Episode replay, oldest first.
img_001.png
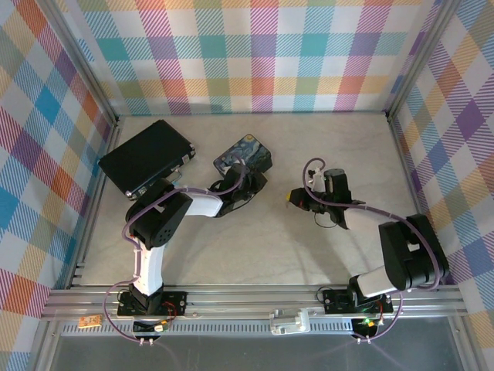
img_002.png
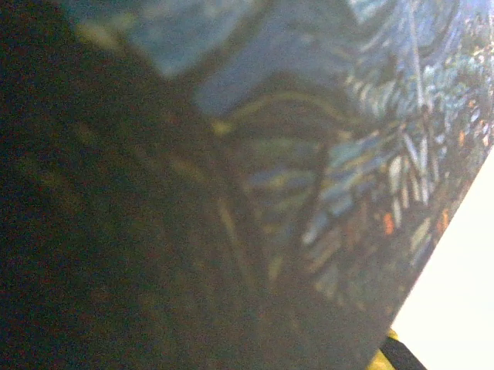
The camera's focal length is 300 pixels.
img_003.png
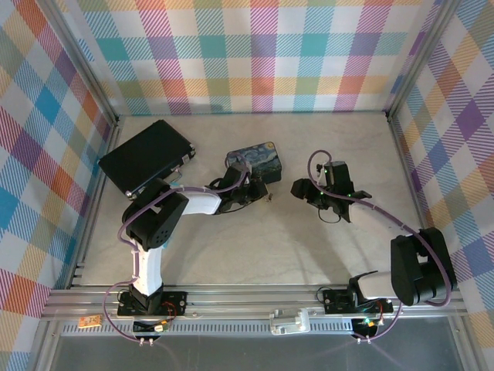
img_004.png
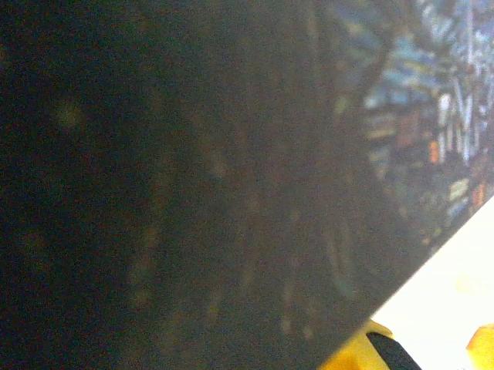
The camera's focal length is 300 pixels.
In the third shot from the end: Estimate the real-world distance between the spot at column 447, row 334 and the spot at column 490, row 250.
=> 16.2 centimeters
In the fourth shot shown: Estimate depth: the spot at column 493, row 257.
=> 49.8 centimeters
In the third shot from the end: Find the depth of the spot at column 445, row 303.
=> 52.7 centimeters
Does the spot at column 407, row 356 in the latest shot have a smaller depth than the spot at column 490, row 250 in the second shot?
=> yes
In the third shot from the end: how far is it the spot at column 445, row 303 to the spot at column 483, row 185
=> 22.4 centimeters
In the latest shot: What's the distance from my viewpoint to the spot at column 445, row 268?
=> 45.6 centimeters
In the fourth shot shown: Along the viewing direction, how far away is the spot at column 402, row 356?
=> 5.6 centimeters
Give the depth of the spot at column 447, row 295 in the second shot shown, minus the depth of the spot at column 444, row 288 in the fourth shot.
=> 7.7 centimeters
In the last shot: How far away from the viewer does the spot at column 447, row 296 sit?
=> 47.5 centimeters
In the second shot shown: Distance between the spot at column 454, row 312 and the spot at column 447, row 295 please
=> 2.8 centimeters
